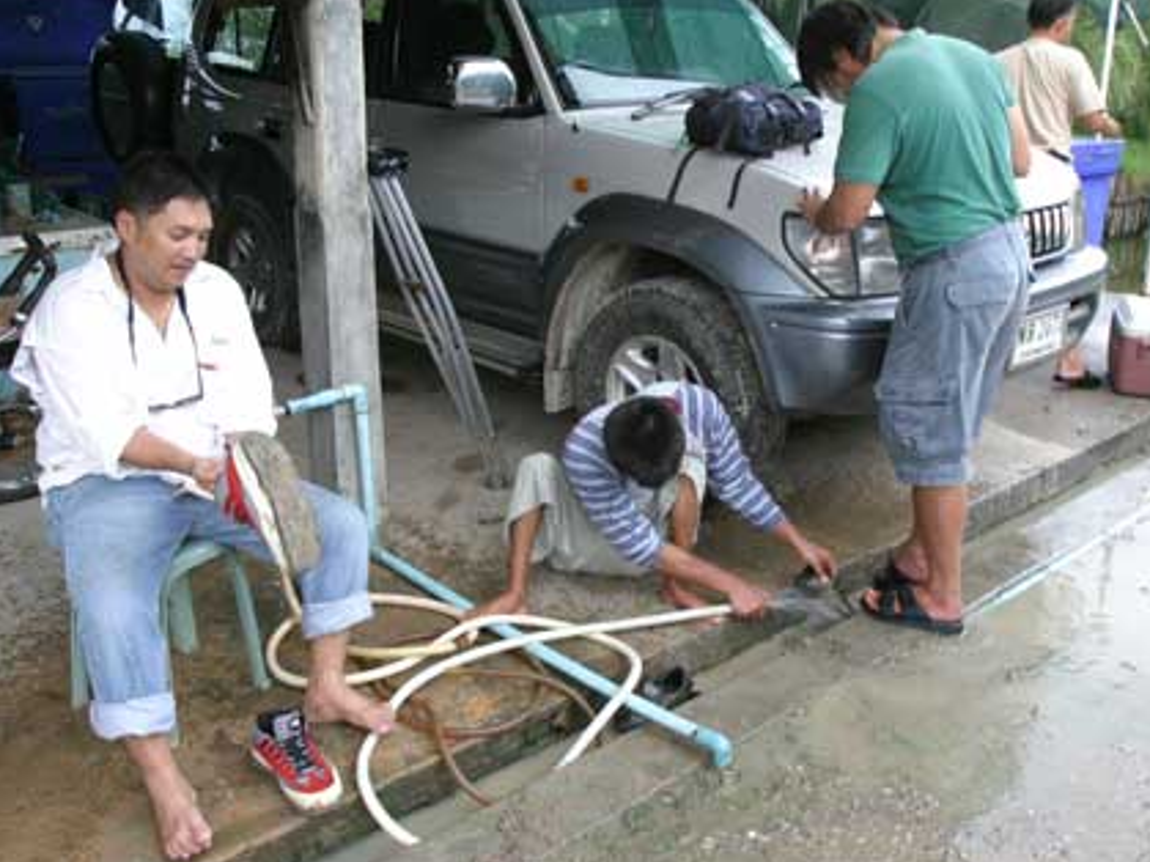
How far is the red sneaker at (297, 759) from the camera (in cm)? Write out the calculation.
Opposite edges: (263, 712), (322, 809)
True span across the line of sight ≈ 26.3 cm
Span in the image = √((322 - 263)² + (809 - 712)²) = 114 px
Focal length ≈ 1160 px
Distance = focal length × true span / span in the image = 1160 × 26.3 / 114 = 267.6 cm
